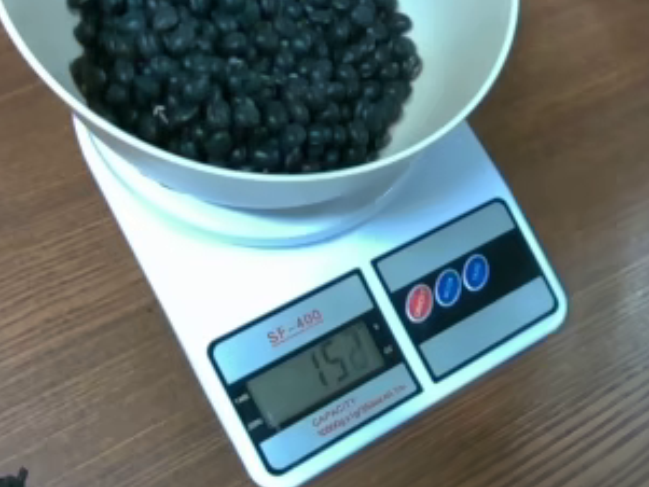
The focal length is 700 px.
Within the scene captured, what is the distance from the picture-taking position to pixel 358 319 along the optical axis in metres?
0.27

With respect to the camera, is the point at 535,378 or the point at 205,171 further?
the point at 535,378

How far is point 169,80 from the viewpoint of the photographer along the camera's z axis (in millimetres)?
247

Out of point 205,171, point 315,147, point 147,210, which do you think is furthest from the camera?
point 147,210

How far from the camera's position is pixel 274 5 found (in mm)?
285

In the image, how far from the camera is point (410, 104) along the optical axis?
10.89 inches

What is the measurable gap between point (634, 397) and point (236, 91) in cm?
21.5

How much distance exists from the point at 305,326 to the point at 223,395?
40 millimetres

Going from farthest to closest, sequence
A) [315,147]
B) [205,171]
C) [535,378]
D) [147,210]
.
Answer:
[535,378] → [147,210] → [315,147] → [205,171]

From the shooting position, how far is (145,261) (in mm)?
267

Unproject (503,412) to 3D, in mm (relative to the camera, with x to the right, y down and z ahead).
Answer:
(76, 72, 290)

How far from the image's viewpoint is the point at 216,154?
244 millimetres

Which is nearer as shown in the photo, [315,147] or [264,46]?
[315,147]

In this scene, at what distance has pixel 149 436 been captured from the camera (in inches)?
10.57

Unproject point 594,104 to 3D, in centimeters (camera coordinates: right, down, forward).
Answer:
(13.7, -7.1, 34.9)

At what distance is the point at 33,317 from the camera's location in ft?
0.91

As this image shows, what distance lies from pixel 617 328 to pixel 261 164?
0.18m

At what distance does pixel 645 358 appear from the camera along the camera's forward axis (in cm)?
30.7

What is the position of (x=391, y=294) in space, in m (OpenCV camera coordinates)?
(0.027, 0.020, 0.279)

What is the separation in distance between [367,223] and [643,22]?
0.21 metres

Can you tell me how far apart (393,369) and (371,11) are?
5.60 inches

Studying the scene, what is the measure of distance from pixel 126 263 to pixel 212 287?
0.148 feet
